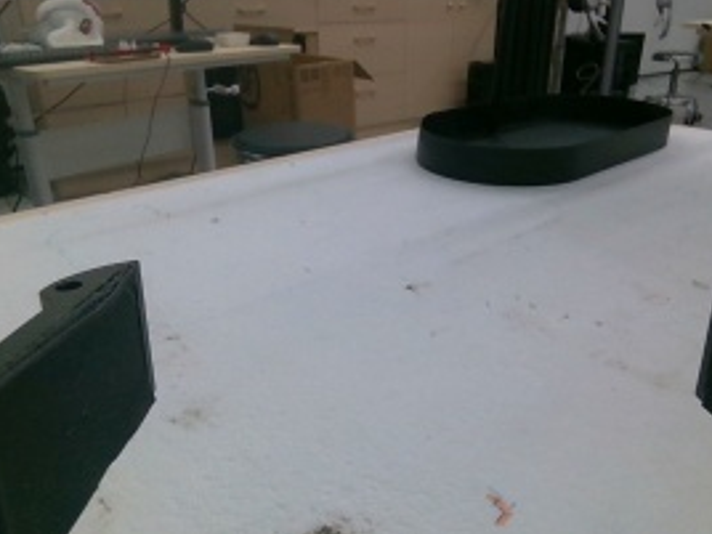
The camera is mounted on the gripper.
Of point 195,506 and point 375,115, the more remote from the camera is point 375,115.
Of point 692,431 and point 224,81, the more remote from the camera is point 224,81.
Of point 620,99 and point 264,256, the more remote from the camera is point 620,99.
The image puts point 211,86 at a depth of 82.3 inches.
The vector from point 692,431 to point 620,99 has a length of 20.5 inches.
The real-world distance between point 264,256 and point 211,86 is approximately 76.3 inches.
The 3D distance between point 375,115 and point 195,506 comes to 119.2 inches.
